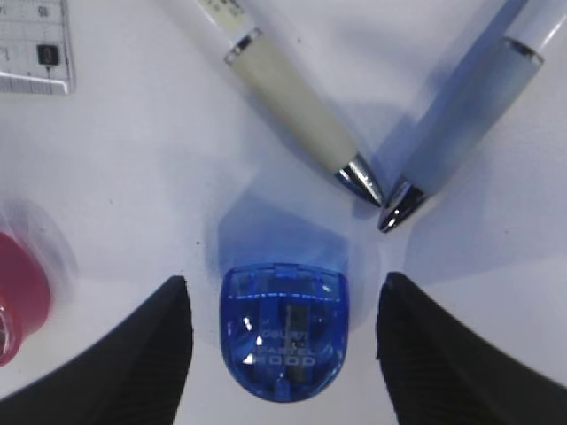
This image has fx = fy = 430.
Query: Trimming the picture from its right side, which would disappear sooner: the blue sharpener at pixel (282, 332) or the pink sharpener at pixel (18, 297)?
Result: The blue sharpener
Query: If a divider were set up midway between the pink sharpener at pixel (18, 297) and the blue sharpener at pixel (282, 332), which compartment would the pink sharpener at pixel (18, 297) end up in, from the camera's view: left or right?
Result: Left
